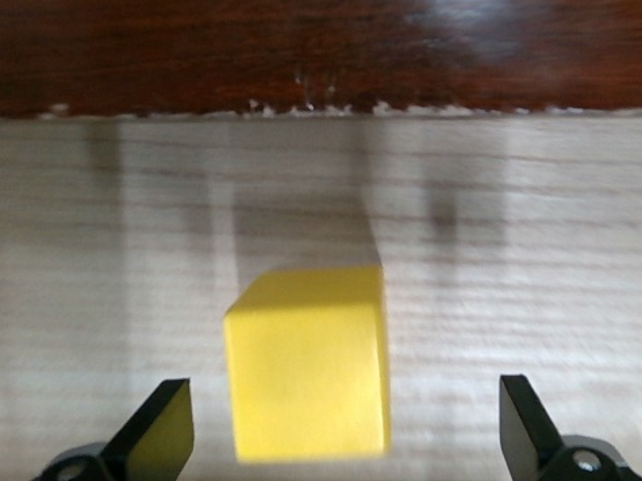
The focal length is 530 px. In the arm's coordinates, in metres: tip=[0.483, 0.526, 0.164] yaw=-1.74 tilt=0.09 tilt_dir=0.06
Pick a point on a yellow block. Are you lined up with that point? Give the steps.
Yellow block: pixel (307, 362)
Going straight down, the gripper lands at: (346, 385)
Gap right in the image ≈ -0.010 m
Gap up in the image ≈ 0.015 m
Image right, in the arm's axes = (cos(yaw), sin(yaw)) = (cos(-1.74), sin(-1.74)) = (-0.168, -0.986)
Image up, in the arm's axes = (-sin(yaw), cos(yaw)) = (0.986, -0.168)
Move = gap right × image right + gap up × image up = -0.010 × (-0.168, -0.986) + 0.015 × (0.986, -0.168) = (0.016, 0.007) m
New position = tip + move = (0.483, 0.526) + (0.016, 0.007) = (0.499, 0.533) m
Distance to move = √(0.016² + 0.007²) = 0.017 m
Lined up (within 0.02 m)? 0.017 < 0.02, so yes
